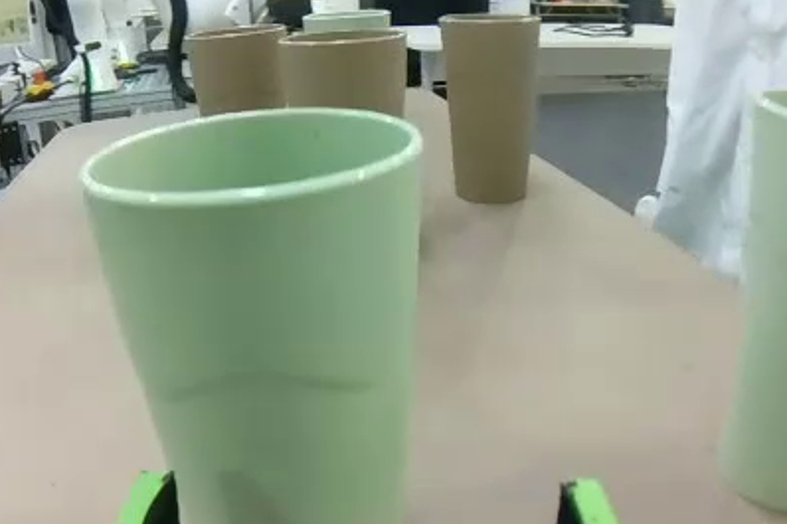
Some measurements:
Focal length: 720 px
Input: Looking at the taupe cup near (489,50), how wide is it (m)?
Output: 0.073
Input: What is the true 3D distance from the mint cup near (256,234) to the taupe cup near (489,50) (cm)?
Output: 45.8
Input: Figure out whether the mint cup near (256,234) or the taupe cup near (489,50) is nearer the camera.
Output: mint cup
